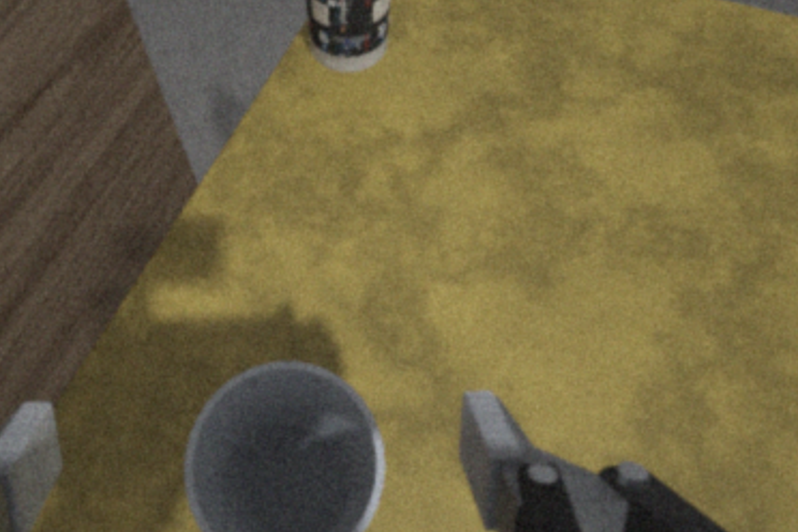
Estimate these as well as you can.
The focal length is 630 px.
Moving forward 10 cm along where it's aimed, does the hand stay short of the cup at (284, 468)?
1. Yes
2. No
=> 1
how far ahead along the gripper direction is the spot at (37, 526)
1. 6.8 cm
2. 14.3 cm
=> 2
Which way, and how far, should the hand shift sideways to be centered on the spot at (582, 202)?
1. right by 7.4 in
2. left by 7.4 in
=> 1
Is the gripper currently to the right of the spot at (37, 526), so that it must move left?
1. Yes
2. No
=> 1
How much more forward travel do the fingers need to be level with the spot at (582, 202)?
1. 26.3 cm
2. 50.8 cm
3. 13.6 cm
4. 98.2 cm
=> 1
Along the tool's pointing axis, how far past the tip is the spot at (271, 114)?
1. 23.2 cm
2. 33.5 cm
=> 2
